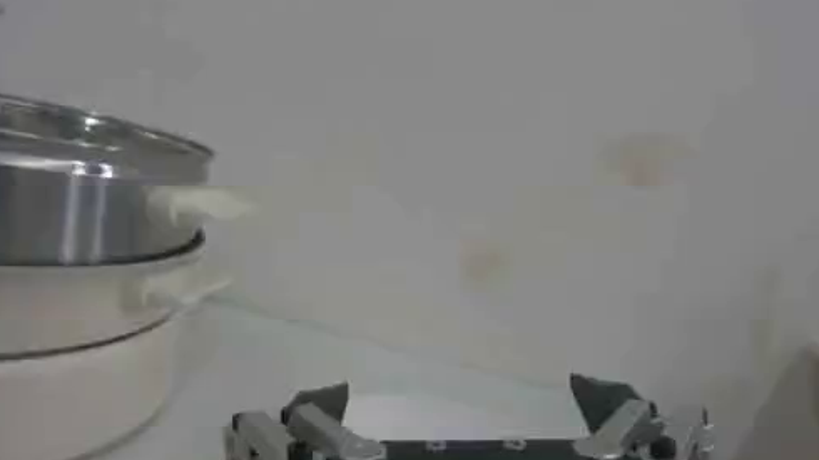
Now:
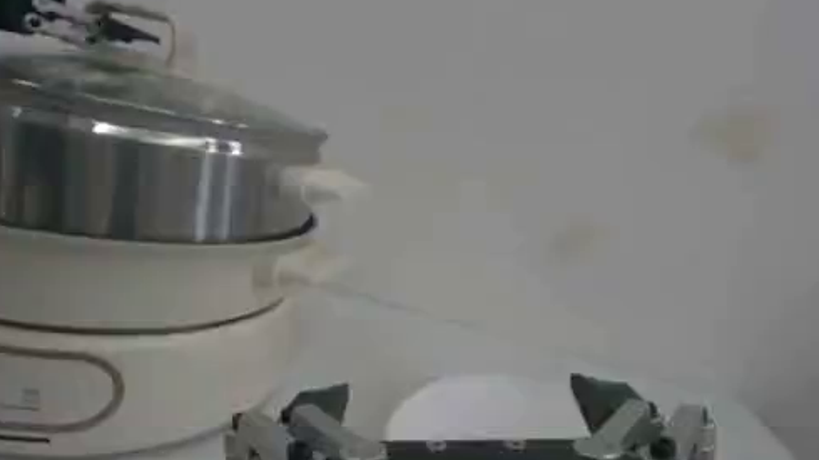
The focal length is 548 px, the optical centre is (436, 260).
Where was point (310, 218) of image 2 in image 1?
[196, 236]
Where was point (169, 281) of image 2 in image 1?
[30, 305]
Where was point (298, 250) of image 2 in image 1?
[177, 270]
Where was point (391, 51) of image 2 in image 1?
[308, 72]
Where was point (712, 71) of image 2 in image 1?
[614, 102]
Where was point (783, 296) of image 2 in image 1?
[682, 317]
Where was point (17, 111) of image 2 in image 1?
out of view
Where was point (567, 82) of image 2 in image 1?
[478, 109]
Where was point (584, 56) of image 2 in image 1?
[494, 84]
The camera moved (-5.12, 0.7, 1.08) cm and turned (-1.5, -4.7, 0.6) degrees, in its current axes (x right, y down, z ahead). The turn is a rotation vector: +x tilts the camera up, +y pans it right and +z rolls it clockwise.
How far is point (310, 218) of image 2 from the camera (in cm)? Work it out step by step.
In image 1: (196, 236)
Lens distortion: small
Corrected for the turn = (196, 236) rotated by (1.5, 4.7, -0.6) degrees = (247, 225)
Shift in x = 247 − 310 = -63 px
Pixels from centre = 247 − 436 = -189 px
Depth = (focal length × move right − pixels from centre × move ahead) ÷ shift = (548 × (-5.12) − (-189) × 1.08) ÷ (-63) = (-2805.76 − (-204.12)) ÷ (-63) = -2601.64 ÷ (-63) = 41.3 cm
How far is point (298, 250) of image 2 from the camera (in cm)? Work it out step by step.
In image 1: (177, 270)
Lens distortion: small
Corrected for the turn = (177, 270) rotated by (1.5, 4.7, -0.6) degrees = (230, 258)
Shift in x = 230 − 298 = -68 px
Pixels from centre = 230 − 436 = -206 px
Depth = (focal length × move right − pixels from centre × move ahead) ÷ shift = (548 × (-5.12) − (-206) × 1.08) ÷ (-68) = (-2805.76 − (-222.48)) ÷ (-68) = -2583.28 ÷ (-68) = 38.0 cm
